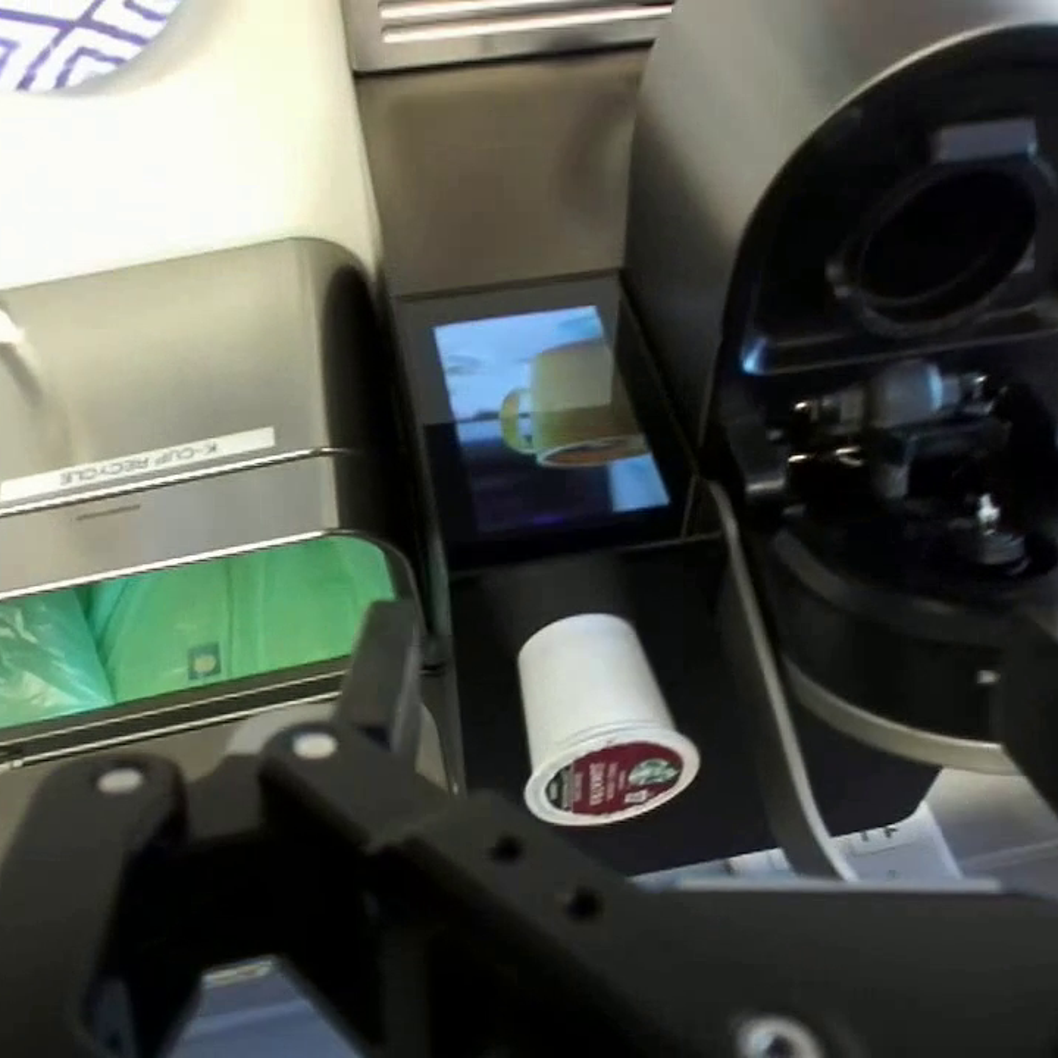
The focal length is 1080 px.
How wide should I open the fingers to get around the container? (Unit: centimetres) Leave out the unit.
Answer: 4.1
What is the longest measurement of the container? (Unit: centimetres) Leave out the unit.
Answer: 6.2
What's the z-distance of the container from the camera? (Unit: centimetres) Leave out the unit.
Answer: 29.7
